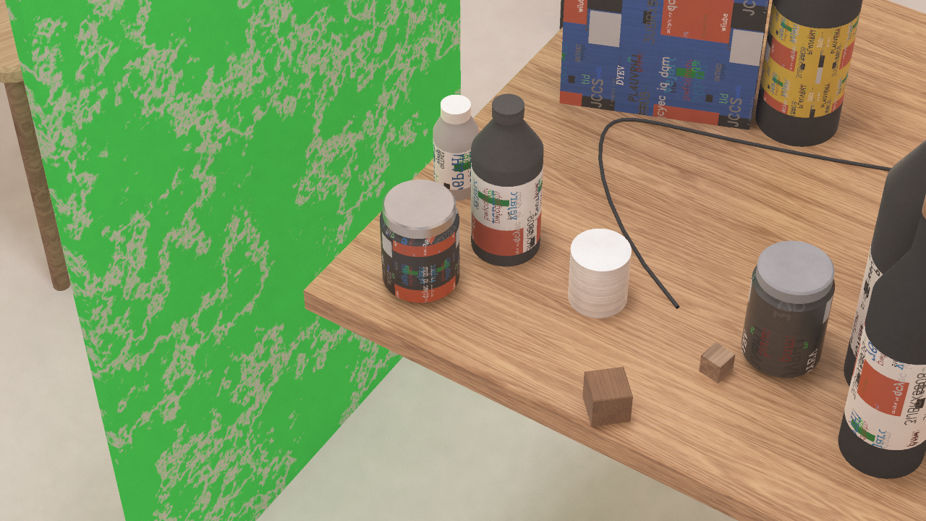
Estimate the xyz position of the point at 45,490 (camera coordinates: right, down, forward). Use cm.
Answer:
(-60.9, 33.5, 256.9)

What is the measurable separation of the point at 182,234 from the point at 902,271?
37.19 inches

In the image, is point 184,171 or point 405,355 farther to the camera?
point 184,171

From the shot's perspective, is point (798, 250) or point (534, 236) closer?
point (798, 250)

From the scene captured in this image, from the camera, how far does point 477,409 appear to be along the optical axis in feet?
8.78

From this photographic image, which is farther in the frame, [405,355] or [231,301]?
[231,301]

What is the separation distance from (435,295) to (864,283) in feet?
1.32

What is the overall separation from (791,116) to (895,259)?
37.8 cm

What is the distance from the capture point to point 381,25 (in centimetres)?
227.5

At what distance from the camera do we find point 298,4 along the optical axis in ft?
6.83

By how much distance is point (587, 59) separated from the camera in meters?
1.85

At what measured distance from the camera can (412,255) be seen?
1639 mm

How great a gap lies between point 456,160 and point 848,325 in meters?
0.41

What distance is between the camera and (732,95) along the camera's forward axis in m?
1.84

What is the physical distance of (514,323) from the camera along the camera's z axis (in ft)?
5.49

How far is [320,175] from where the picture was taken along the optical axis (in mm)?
2292

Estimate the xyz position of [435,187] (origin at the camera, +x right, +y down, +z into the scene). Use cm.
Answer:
(-2.6, -6.9, 165.7)

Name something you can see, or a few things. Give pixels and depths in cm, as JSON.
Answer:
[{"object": "block", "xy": [717, 362], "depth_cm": 160.6}, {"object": "bottle", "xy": [454, 145], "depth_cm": 173.9}]
